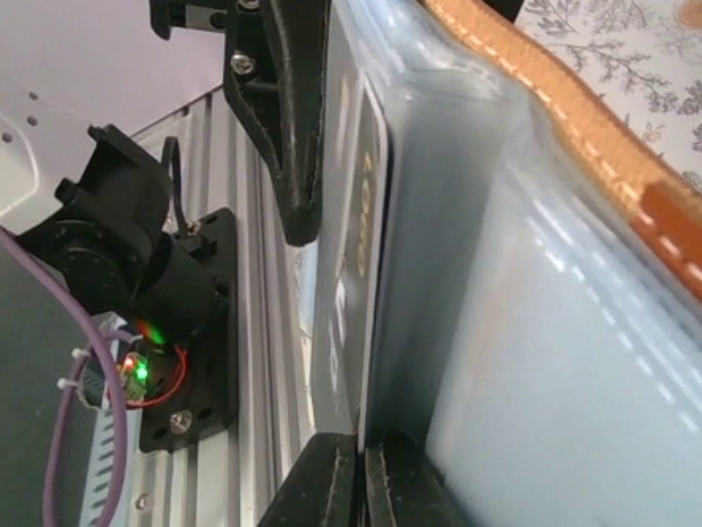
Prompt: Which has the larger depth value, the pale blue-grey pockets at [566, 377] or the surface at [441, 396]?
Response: The surface at [441, 396].

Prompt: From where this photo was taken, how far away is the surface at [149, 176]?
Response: Roughly 41.7 centimeters.

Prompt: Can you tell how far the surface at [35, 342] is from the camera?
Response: Roughly 58.3 centimeters.

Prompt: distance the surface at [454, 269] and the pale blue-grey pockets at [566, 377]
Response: Roughly 1.7 centimeters.

